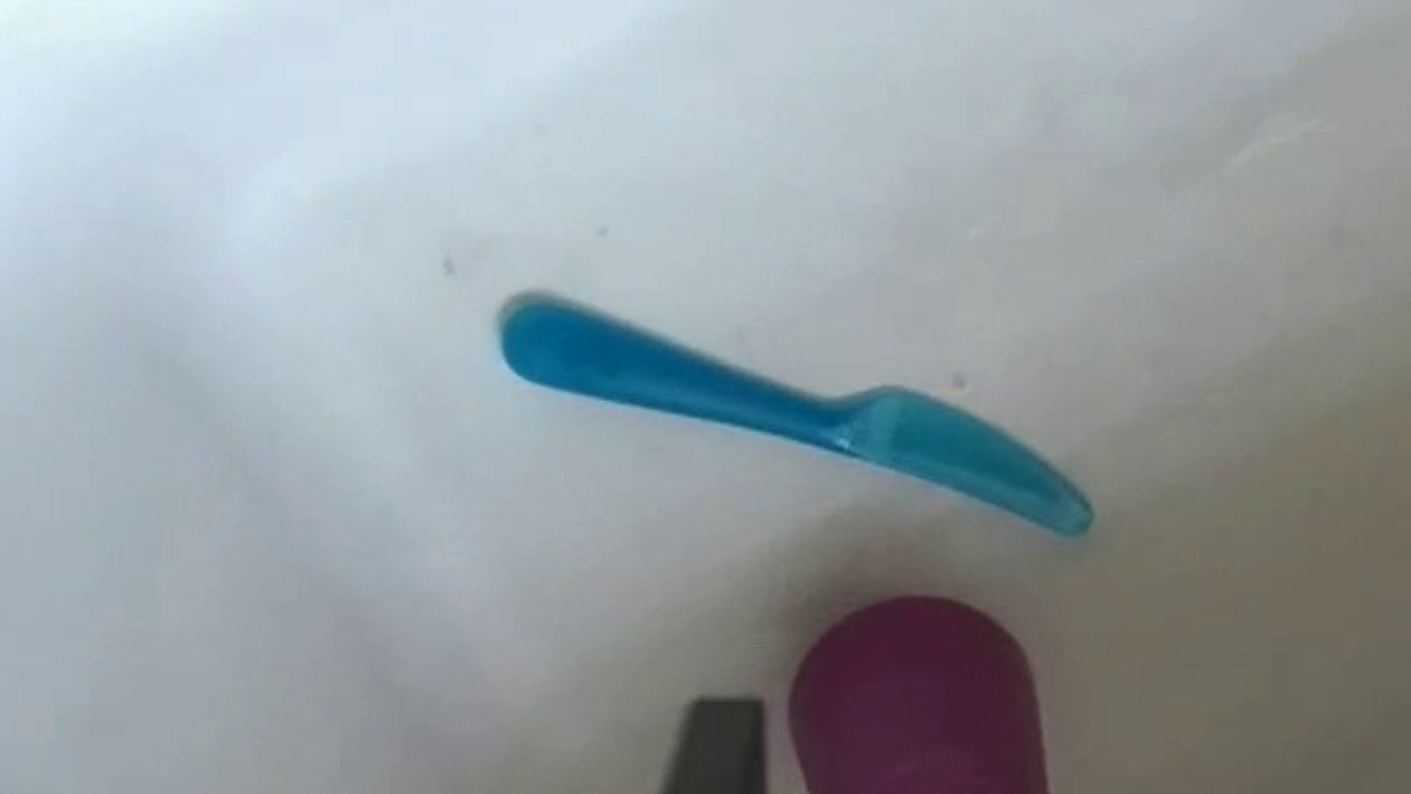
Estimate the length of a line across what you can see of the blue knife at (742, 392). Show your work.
Actual size ≈ 17.1 cm
Opposite edges: (499, 323), (1078, 489)
Size in the image = sqrt((1078 - 499)^2 + (489 - 323)^2) = 602 px
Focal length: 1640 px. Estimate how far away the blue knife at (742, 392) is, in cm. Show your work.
Distance from the camera = focal length * actual size / size in the image = 1640 * 17.1 / 602 = 46.6 cm
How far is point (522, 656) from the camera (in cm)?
48.7
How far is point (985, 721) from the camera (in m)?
0.46
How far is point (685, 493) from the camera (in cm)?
47.3
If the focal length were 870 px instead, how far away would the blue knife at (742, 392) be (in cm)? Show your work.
Distance from the camera = focal length * actual size / size in the image = 870 * 17.1 / 602 = 24.7 cm
